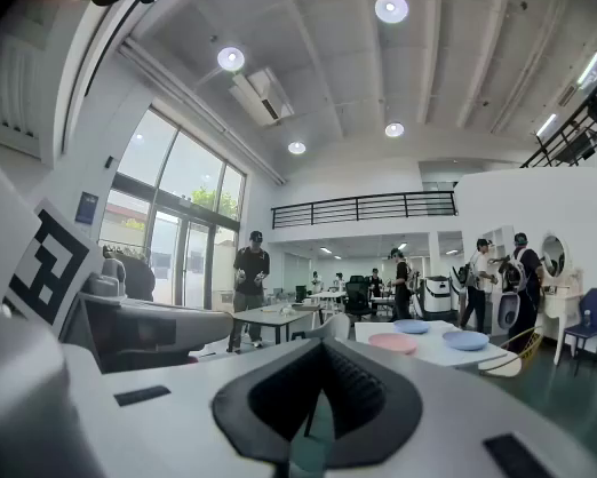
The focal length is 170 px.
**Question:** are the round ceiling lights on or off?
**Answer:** the round ceiling lights are on.

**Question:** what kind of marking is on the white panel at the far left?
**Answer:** it has a bold black blocky pattern, like a printed square code marker.

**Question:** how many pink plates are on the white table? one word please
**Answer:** one

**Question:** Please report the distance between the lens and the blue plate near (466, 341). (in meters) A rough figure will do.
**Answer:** 0.5 m

